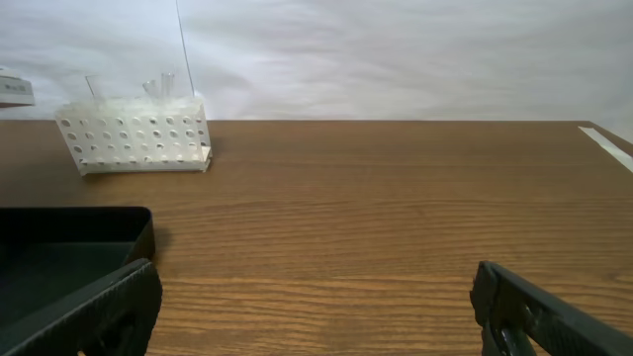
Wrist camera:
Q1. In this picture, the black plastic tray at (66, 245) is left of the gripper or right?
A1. Left for the black plastic tray at (66, 245).

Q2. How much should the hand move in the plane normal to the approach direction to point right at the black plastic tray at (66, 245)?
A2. Move 26.4 centimeters left and 14.6 centimeters down.

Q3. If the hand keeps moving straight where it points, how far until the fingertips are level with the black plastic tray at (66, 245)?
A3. About 18.7 centimeters, forward only.

